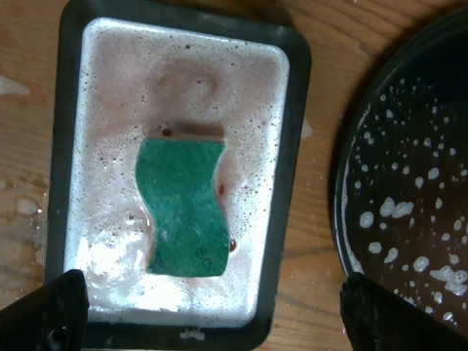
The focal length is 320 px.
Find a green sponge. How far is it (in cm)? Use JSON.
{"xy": [184, 207], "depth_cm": 25.7}
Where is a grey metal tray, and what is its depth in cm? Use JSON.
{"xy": [184, 89], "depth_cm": 26.7}
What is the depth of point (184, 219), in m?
0.258
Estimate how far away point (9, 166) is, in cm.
26.2
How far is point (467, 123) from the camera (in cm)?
31.0
